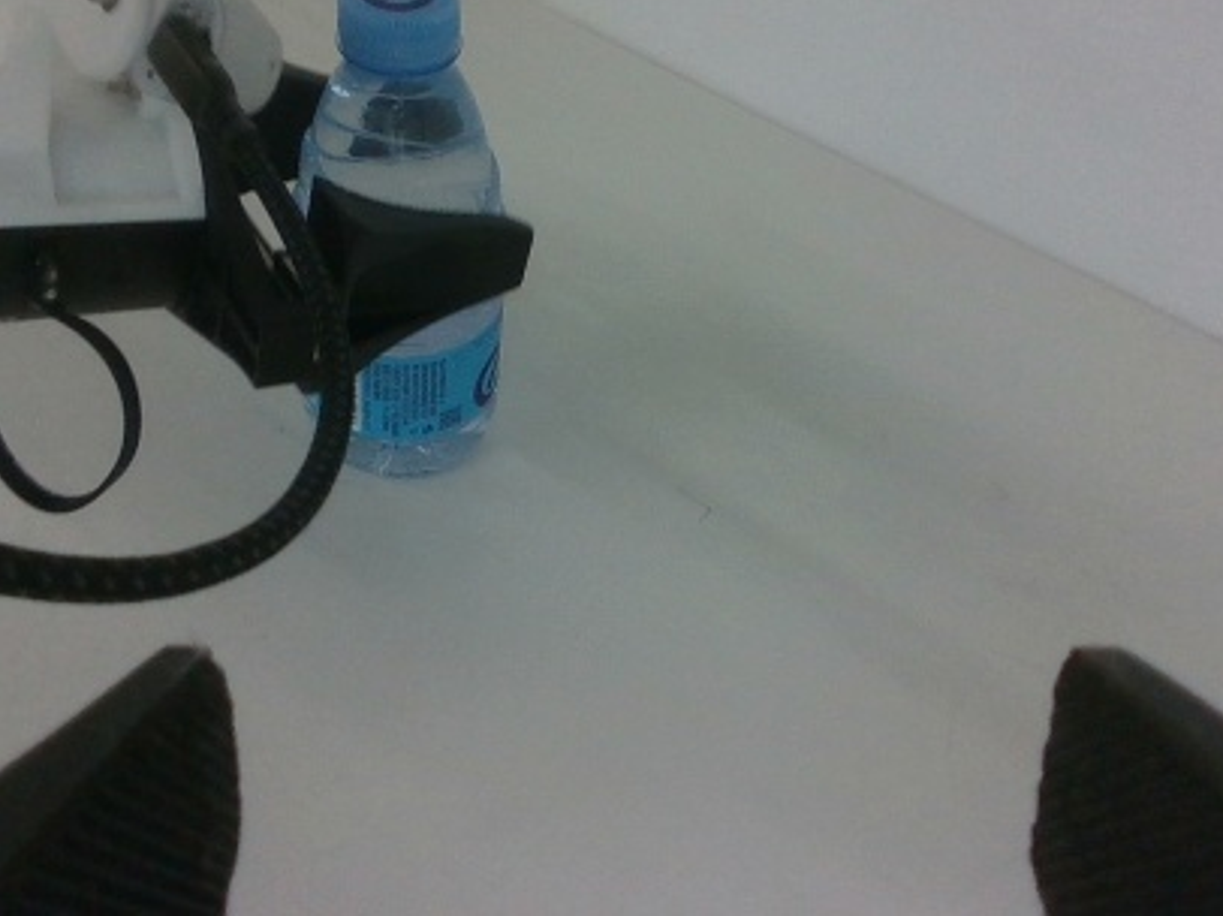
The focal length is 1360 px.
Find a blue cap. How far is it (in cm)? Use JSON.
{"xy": [399, 10], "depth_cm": 34.0}
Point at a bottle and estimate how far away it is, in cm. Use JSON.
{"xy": [399, 143], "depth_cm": 35.7}
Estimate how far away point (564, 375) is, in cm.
50.1
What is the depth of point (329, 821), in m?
0.37
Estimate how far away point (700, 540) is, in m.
0.46
